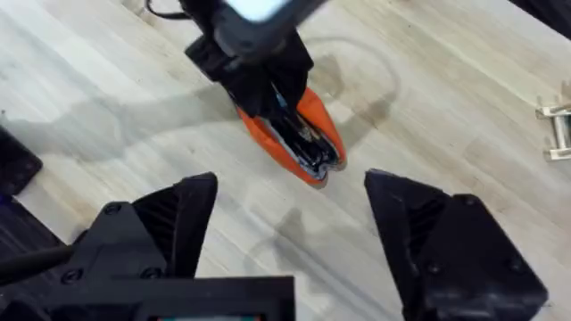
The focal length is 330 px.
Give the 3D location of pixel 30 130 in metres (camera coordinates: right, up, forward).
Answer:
(-0.436, 0.042, 0.549)

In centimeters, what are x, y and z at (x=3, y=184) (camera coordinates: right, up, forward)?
(-46.1, -4.6, 52.5)

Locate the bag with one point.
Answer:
[299, 134]

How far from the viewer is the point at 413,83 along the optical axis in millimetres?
534

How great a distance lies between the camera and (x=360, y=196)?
0.51 m

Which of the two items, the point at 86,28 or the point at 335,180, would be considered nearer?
the point at 335,180

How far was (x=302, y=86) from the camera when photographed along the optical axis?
35.8 centimetres

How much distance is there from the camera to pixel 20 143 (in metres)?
0.55

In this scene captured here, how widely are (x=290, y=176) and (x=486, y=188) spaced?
305 millimetres

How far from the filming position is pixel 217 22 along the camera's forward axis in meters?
0.16

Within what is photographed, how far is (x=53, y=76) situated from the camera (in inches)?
22.08

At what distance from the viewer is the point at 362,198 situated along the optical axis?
51.0 centimetres

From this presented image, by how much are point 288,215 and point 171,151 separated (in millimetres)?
217

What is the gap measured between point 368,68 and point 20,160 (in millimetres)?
589

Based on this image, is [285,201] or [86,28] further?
[86,28]

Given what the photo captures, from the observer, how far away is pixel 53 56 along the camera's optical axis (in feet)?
1.86

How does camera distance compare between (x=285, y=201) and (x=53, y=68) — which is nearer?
(x=285, y=201)

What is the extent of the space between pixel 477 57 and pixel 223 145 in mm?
441
